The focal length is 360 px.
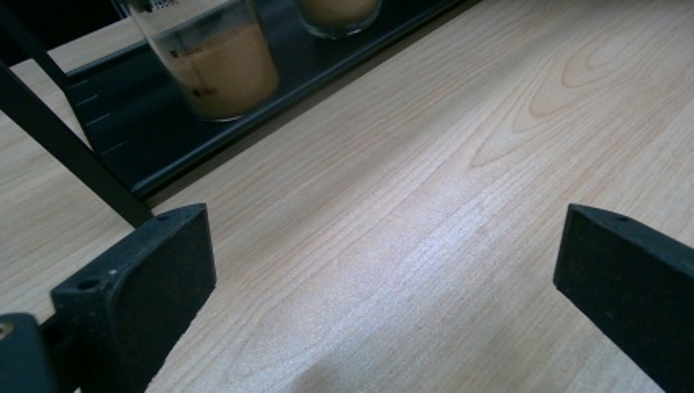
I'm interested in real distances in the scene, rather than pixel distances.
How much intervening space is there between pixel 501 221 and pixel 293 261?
106 mm

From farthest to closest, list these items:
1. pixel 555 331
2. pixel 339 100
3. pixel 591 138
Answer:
pixel 339 100 > pixel 591 138 > pixel 555 331

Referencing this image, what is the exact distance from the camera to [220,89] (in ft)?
0.807

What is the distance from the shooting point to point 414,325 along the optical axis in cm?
15.0

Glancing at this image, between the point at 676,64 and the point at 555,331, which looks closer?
the point at 555,331

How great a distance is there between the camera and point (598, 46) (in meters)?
0.259

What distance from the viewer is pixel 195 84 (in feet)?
0.795

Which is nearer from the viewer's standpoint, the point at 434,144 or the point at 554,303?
the point at 554,303

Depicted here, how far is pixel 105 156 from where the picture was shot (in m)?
0.255

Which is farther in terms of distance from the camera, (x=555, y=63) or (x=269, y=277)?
(x=555, y=63)

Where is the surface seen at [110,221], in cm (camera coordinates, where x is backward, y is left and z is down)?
(-21.2, 14.2, 1.5)

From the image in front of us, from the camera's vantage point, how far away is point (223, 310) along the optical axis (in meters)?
0.171

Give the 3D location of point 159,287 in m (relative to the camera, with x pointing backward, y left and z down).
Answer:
(-0.075, 0.040, 0.019)

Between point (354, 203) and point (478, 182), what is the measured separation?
6.9cm

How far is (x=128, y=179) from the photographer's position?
0.231 meters

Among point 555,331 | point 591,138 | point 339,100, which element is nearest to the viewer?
point 555,331

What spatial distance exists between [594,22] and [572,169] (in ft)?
0.597

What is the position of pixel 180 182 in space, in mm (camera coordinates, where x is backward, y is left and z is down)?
(-239, 112, -10)

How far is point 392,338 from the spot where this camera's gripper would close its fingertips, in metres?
0.063

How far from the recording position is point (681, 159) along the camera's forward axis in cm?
17.5

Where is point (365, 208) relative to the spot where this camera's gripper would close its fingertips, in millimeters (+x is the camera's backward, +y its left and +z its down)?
(-84, -1, -1)

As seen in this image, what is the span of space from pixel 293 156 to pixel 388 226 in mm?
90

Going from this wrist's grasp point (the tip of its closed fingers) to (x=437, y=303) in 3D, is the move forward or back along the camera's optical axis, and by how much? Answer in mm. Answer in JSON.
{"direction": "forward", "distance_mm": 41}

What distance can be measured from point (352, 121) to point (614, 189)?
0.521ft

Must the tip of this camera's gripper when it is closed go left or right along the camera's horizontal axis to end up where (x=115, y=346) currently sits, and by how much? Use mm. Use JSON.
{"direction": "left", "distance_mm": 50}

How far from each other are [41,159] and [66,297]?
0.959 feet

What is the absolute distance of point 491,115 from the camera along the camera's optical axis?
233mm
